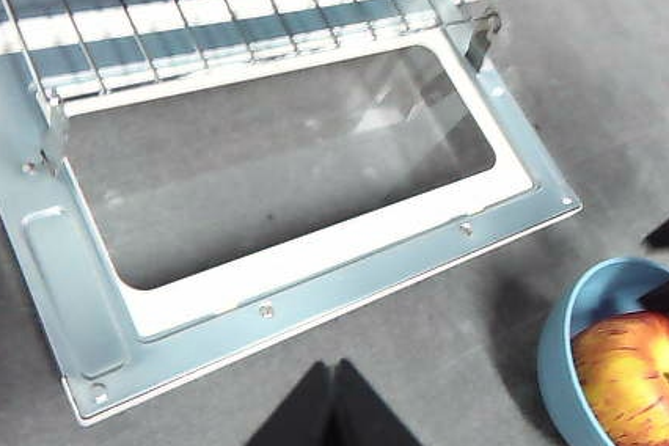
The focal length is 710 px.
**Question:** To open up space between the gripper and the apple, which way should the gripper move sideways?
a. right
b. left
**Answer:** b. left

**Question:** Which way should the gripper move sideways to get away from the blue bowl located at (610, 289), left or right?
a. right
b. left
**Answer:** b. left

**Question:** Down or up in the picture: which way must the apple go to end up at the blue bowl located at (610, 289)?
a. up
b. down
**Answer:** a. up

